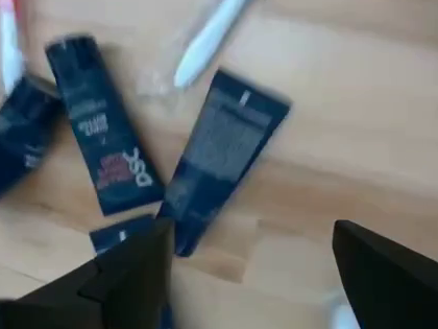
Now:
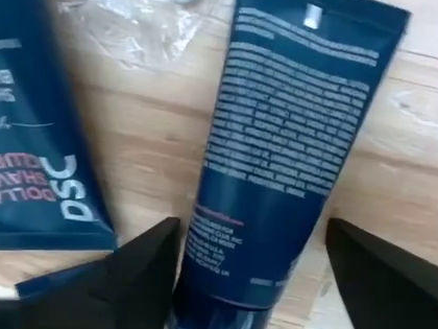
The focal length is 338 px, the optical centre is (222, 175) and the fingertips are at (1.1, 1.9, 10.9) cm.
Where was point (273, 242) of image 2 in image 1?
[210, 197]
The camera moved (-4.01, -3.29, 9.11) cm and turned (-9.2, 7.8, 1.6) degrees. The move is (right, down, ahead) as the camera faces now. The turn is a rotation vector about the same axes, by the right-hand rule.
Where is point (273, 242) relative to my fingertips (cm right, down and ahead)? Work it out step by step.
Same point in image 1: (210, 197)
Lens distortion: small
Corrected for the turn = (210, 197) rotated by (9.2, -7.8, -1.6) degrees = (163, 143)
Disparity in x = 163 - 273 = -110 px
Pixels from centre = 163 - 222 = -59 px
Depth = (focal length × move right - pixels from centre × move ahead) / disparity = (338 × (-4.01) - (-59) × 9.11) / (-110) = (-1355.38 - (-537.49)) / (-110) = -817.89 / (-110) = 7.4 cm
Right of the camera = (x - centre x) × depth / focal length = (273 - 222) × 7.4 / 338 = 1.1 cm
Down from the camera = (y - centre y) × depth / focal length = (242 - 175) × 7.4 / 338 = 1.5 cm
Offset = (right, down, depth) - fingertips = (1.1, 1.5, 7.4) - (1.1, 1.9, 10.9) = (0.0, -0.4, -3.5) cm
If I closed now, would that point be between the fingertips? maybe
